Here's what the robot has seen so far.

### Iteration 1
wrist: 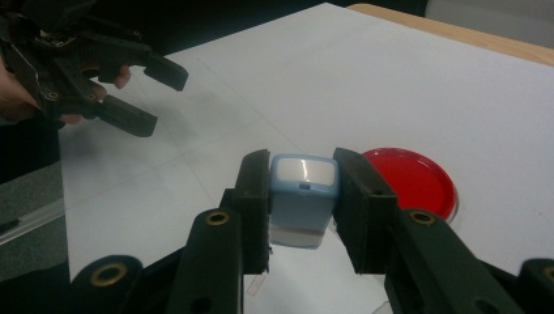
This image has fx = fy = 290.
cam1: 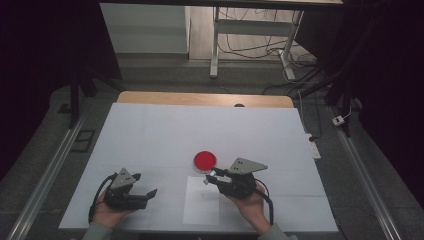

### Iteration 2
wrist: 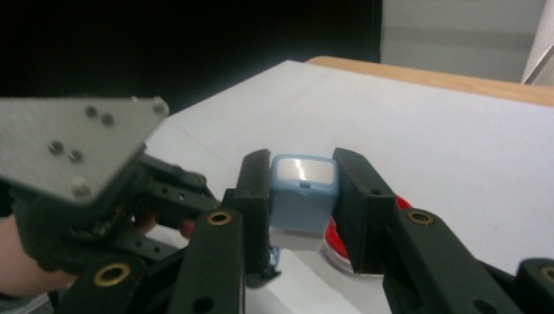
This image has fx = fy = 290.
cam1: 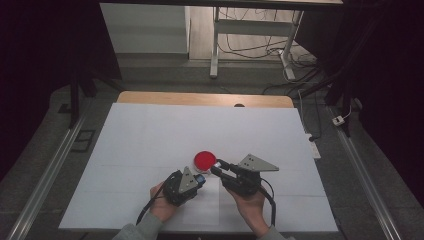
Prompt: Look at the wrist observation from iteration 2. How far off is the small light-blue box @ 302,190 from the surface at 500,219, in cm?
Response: Around 21.9 cm.

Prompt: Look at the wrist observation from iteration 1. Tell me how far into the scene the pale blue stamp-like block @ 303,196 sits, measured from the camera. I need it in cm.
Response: The camera is 8.8 cm from the pale blue stamp-like block @ 303,196.

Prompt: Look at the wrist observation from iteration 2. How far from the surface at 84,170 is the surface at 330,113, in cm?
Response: Roughly 34.3 cm.

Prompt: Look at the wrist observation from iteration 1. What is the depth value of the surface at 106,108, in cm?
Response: Close to 21.1 cm.

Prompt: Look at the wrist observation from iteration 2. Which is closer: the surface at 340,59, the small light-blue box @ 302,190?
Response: The nearer one is the small light-blue box @ 302,190.

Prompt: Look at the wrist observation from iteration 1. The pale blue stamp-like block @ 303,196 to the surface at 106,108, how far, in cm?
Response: About 19.0 cm, straight-line.

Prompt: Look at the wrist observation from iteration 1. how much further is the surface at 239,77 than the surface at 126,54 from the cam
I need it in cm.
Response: My estimate is 11.4 cm.

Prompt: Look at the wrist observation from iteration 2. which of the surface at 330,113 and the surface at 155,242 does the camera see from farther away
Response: That would be the surface at 330,113.

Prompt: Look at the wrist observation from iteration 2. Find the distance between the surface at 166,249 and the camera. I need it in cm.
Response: Close to 14.9 cm.

